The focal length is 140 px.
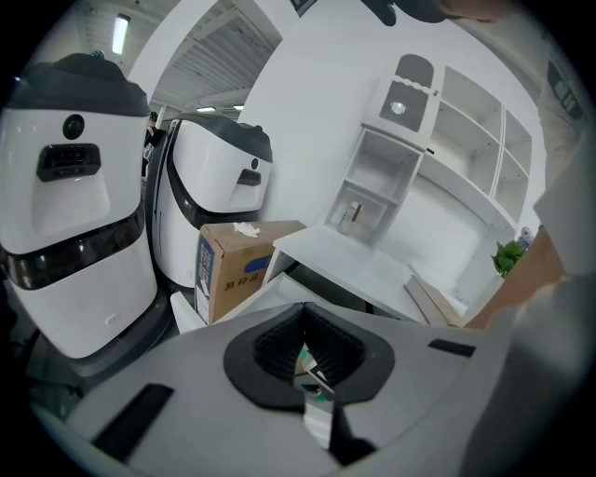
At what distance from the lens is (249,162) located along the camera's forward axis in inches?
21.83

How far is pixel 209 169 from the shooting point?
17.39 inches

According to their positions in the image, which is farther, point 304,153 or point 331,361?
point 304,153

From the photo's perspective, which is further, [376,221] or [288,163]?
[288,163]

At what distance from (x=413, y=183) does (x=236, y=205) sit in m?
0.944

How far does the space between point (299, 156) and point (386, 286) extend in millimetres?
863

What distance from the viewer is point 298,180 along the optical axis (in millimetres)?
873

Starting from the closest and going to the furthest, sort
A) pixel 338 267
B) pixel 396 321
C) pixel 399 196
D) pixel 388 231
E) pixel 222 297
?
pixel 396 321, pixel 338 267, pixel 222 297, pixel 399 196, pixel 388 231

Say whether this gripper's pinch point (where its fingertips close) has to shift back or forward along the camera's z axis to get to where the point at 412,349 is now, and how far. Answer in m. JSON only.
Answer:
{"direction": "back", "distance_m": 0.067}

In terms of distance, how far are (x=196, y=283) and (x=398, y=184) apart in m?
1.064

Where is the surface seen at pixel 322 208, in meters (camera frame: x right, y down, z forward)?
(0.140, -0.184, 0.853)

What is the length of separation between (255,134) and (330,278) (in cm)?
63.5

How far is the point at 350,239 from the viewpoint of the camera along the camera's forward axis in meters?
0.630

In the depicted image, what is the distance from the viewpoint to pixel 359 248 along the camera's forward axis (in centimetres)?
57.1

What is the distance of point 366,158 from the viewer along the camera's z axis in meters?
0.705

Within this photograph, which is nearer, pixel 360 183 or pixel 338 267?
pixel 338 267

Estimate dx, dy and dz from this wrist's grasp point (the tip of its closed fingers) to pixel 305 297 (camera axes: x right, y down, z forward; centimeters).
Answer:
(1.0, 12.9, 29.9)

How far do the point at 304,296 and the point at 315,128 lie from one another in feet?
3.105

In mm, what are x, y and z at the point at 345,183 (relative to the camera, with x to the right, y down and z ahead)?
(219, -257, 629)

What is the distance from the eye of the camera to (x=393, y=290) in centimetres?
34.4

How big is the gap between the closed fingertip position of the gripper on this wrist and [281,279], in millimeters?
318

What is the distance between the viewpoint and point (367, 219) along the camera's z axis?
2.510 ft

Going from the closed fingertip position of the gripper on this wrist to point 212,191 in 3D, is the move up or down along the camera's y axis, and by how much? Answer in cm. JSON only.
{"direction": "up", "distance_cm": 23.4}

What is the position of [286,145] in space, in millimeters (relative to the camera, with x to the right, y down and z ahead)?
(-92, -625, 852)

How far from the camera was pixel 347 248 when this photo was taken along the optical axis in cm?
50.5

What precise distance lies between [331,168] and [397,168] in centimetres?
38.3

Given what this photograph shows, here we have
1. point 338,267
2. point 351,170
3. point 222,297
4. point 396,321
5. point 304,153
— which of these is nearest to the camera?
point 396,321
